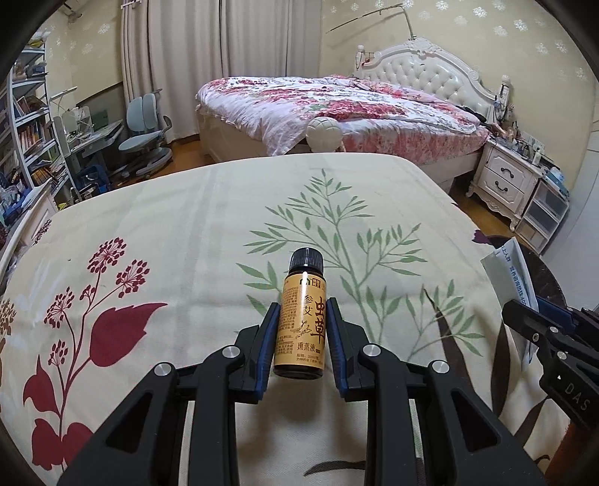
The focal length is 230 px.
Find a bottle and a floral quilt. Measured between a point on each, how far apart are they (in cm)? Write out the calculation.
Bottle: pixel (300, 333), depth ≈ 9.7 cm
Floral quilt: pixel (379, 117), depth ≈ 66.5 cm
Offset across the image ≈ 57.1 cm
Depth offset = 66.5 - 9.7 = 56.8 cm
Straight-line distance = √(offset across the image² + depth offset²) = √(57.1² + 56.8²) = 80.5 cm
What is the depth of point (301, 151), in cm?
57.1
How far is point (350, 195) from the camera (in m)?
0.255
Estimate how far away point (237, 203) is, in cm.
24.1
